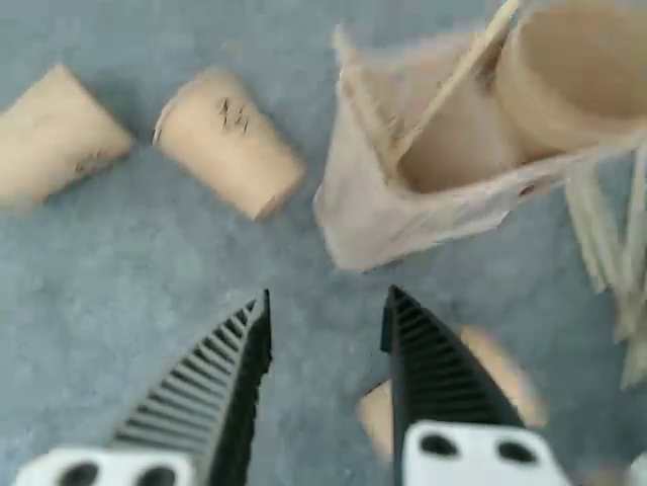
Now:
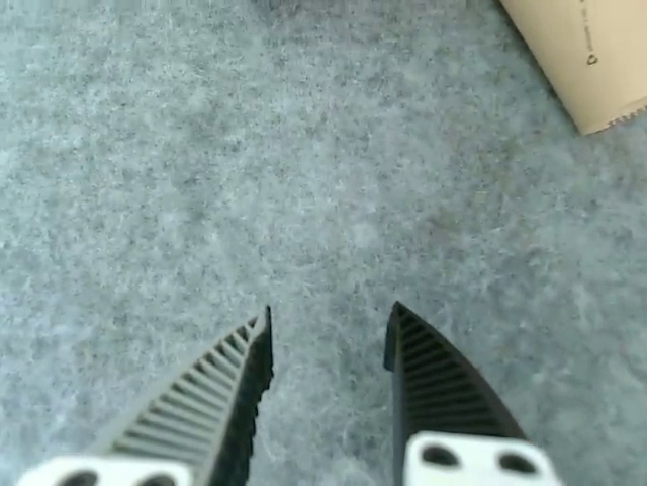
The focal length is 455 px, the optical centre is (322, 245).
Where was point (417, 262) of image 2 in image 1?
hidden
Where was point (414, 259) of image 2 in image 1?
hidden
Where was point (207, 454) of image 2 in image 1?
on the gripper
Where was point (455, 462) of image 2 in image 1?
on the gripper
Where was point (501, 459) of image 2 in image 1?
on the gripper
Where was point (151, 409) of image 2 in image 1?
on the gripper
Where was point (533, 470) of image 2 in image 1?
on the gripper
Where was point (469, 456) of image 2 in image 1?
on the gripper
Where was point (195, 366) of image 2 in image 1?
on the gripper
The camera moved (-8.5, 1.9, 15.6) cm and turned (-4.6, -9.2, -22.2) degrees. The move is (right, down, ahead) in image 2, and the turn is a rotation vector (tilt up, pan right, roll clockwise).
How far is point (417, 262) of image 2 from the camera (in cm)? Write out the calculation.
Match in image 1: hidden, so can't triangulate
Depth by eye ≈ 17.1 cm
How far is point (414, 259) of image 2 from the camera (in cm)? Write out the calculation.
Match in image 1: hidden, so can't triangulate
Depth by eye ≈ 17.1 cm
